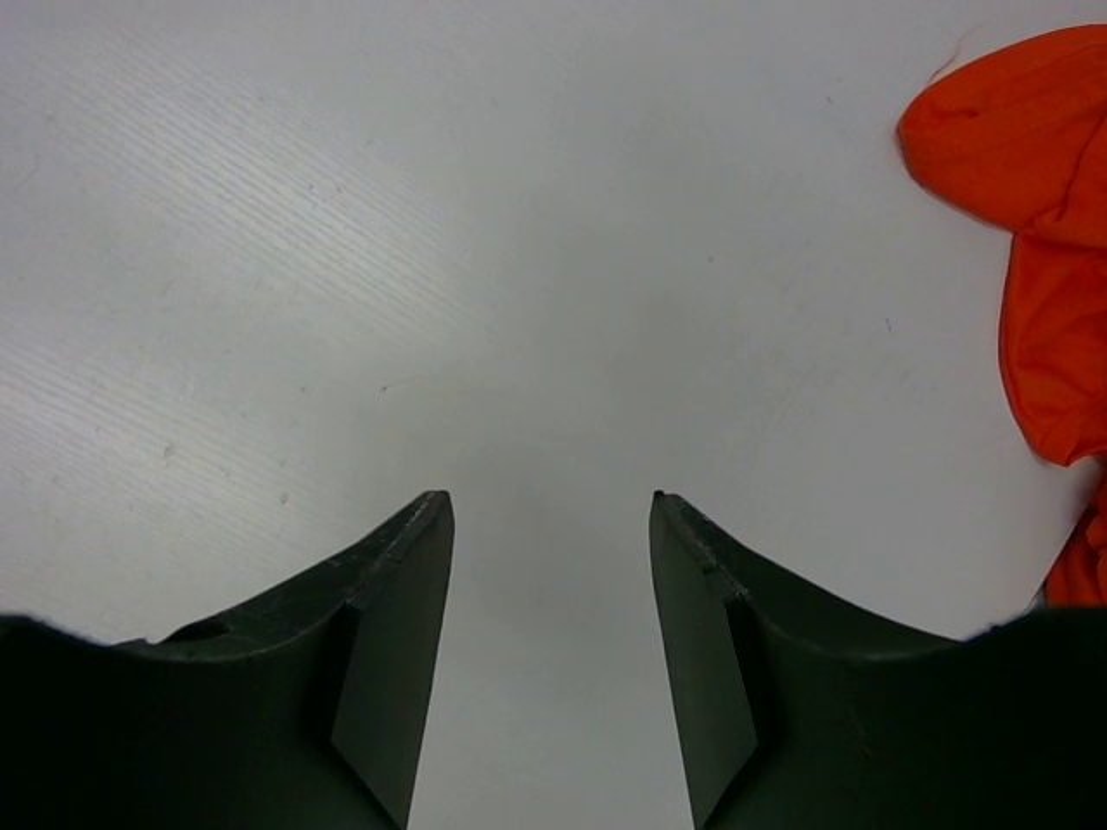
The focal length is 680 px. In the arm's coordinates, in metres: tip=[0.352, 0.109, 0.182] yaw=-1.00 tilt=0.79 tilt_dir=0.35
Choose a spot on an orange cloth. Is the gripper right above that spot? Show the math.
Orange cloth: at (1005, 137)
Where the gripper would land: (471, 424)
Gap right in the image ≈ 0.284 m
Gap up in the image ≈ 0.146 m
Image right, in the arm's axes = (cos(yaw), sin(yaw)) = (cos(-1.00), sin(-1.00)) = (0.540, -0.841)
Image up, in the arm's axes = (-sin(yaw), cos(yaw)) = (0.841, 0.540)
Move = gap right × image right + gap up × image up = 0.284 × (0.540, -0.841) + 0.146 × (0.841, 0.540) = (0.276, -0.160) m
Goal = tip + move = (0.352, 0.109) + (0.276, -0.160) = (0.628, -0.051) m
Distance to move = √(0.276² + (-0.160)²) = 0.319 m
Lined up (within 0.02 m)? 0.319 ≥ 0.02, so no
